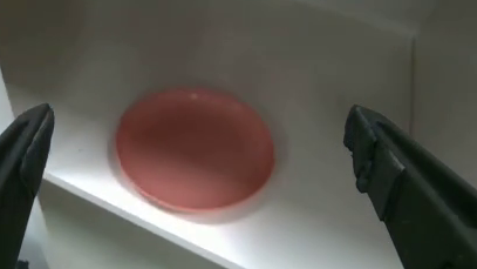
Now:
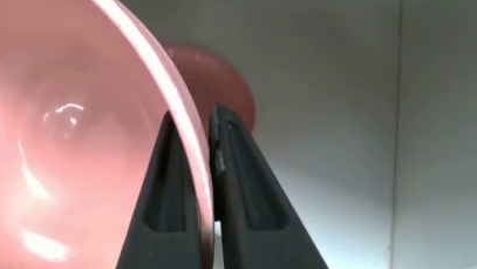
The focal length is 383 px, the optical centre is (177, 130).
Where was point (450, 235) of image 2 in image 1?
out of view
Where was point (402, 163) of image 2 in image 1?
hidden
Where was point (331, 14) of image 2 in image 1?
[347, 64]
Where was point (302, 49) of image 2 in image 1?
[320, 96]
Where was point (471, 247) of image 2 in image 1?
out of view
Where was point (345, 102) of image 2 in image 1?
hidden
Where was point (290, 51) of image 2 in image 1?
[308, 96]
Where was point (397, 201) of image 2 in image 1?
hidden
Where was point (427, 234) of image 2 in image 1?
out of view
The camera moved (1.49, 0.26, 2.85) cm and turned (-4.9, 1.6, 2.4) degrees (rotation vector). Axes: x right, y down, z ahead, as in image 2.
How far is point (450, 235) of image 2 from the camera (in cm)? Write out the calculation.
In image 1: out of view, so can't triangulate
Depth ≈ 24.9 cm
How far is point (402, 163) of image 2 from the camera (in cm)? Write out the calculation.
In image 1: hidden, so can't triangulate
Depth ≈ 34.1 cm
